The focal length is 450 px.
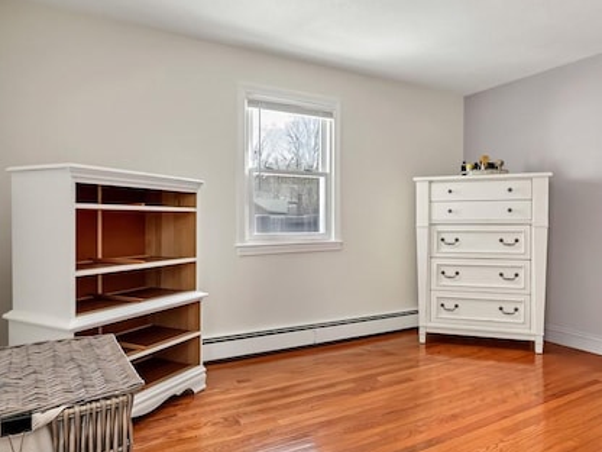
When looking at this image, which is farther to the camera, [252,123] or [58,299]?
[252,123]

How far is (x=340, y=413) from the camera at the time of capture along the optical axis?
232 centimetres

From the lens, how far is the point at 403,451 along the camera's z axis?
1920mm

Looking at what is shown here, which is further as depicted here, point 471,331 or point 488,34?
point 471,331

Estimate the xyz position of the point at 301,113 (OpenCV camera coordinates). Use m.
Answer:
(0.01, -0.90, 3.62)

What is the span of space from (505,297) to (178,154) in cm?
267

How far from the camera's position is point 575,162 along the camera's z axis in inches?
139

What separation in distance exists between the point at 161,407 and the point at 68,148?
161cm

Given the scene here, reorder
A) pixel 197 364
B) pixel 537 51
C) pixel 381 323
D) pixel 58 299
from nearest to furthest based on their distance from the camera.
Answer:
1. pixel 58 299
2. pixel 197 364
3. pixel 537 51
4. pixel 381 323

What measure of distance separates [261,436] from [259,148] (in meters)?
2.10

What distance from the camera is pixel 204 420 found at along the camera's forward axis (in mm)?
2247

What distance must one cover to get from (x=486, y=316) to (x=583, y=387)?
93 cm

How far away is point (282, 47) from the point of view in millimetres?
3276

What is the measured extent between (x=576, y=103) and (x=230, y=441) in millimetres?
3484

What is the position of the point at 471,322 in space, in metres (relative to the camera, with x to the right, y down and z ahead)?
(1.37, 0.78, 3.56)

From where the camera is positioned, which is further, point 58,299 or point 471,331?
point 471,331

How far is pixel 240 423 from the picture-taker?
7.27 feet

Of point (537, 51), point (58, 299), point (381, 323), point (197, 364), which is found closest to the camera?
point (58, 299)

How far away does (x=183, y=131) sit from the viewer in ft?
10.2

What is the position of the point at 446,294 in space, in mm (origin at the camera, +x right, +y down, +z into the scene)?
(1199, 568, 3646)

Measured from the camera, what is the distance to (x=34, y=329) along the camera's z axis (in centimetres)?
202

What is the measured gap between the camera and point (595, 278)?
11.1 ft

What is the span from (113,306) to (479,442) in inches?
73.5
